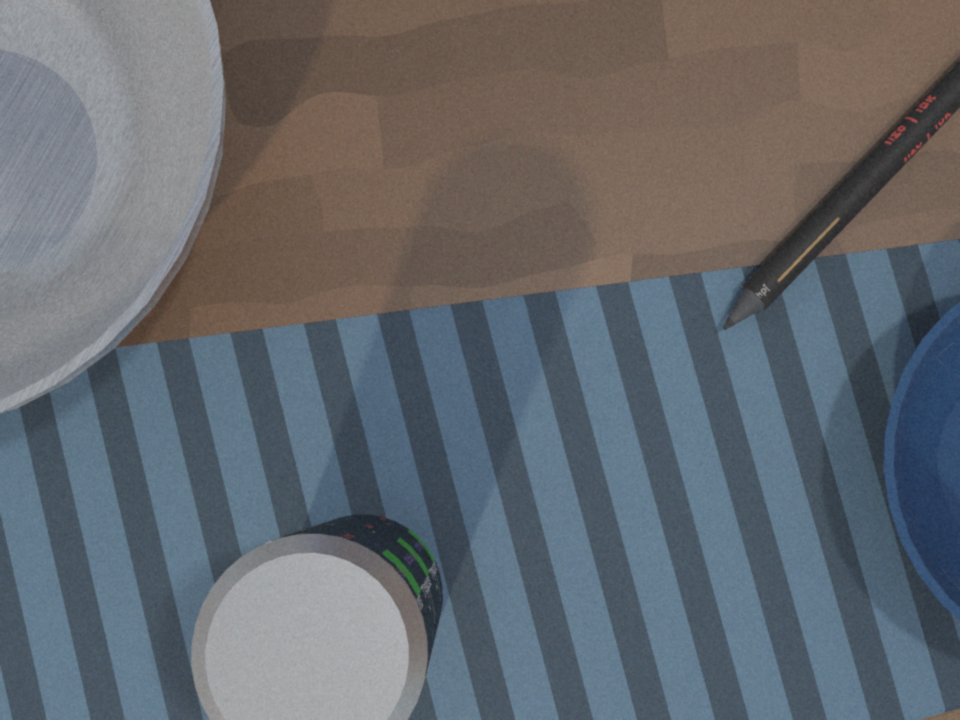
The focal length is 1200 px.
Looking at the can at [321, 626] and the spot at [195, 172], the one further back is the spot at [195, 172].
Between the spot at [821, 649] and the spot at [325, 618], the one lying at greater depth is the spot at [821, 649].
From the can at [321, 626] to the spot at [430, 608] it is 0.045 m.
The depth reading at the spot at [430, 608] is 0.305 m.
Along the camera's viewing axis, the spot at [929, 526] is 0.389 m out.
